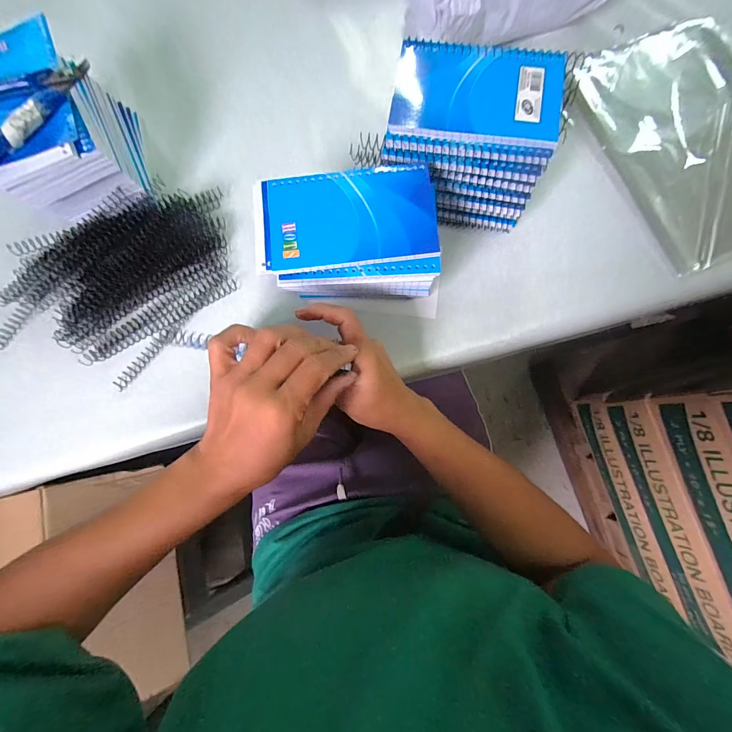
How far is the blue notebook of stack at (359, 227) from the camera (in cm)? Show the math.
Opposite edges: (255, 229), (435, 209)
True size ≈ 14.3 cm
Apparent size = √((435 − 255)² + (229 − 209)²) = 181 px
Focal length ≈ 340 px
Depth = focal length × true size ÷ apparent size = 340 × 14.3 ÷ 181 = 26.9 cm
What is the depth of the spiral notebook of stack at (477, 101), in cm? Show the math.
Opposite edges: (394, 84), (562, 102)
True size ≈ 13.4 cm
Apparent size = √((562 − 394)² + (102 − 84)²) = 169 px
Depth = focal length × true size ÷ apparent size = 340 × 13.4 ÷ 169 = 27.0 cm
